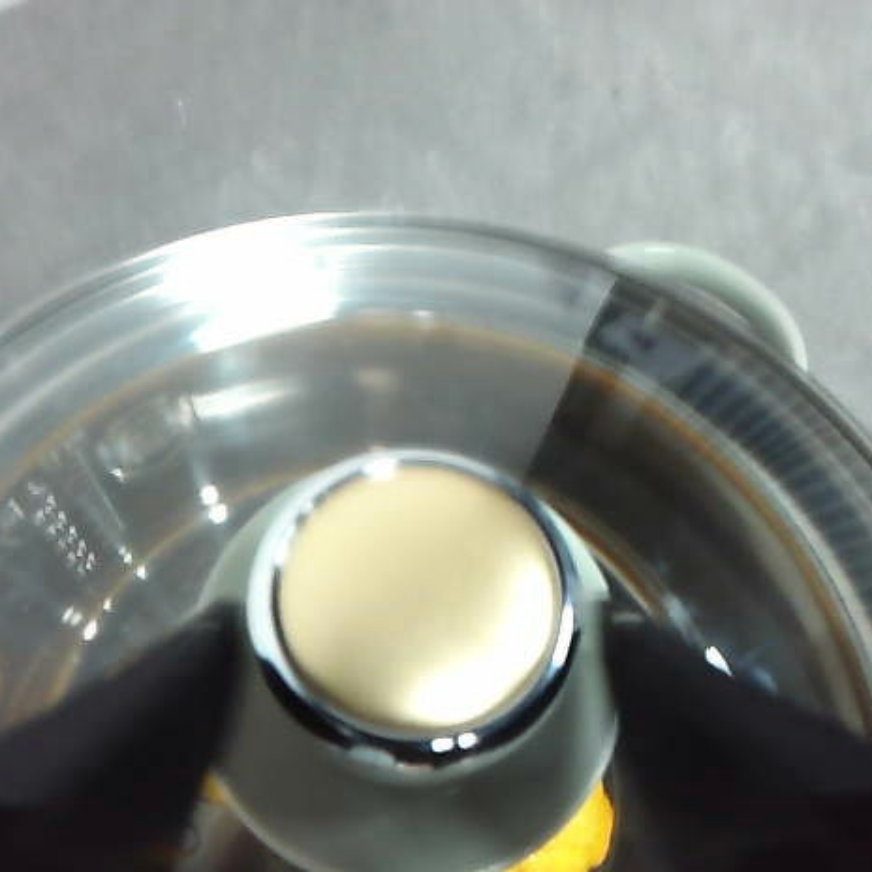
In this image, the corn located at (555,869) sits on the gripper's right.
In this image, the depth of the corn located at (555,869) is roughly 21.0 cm.
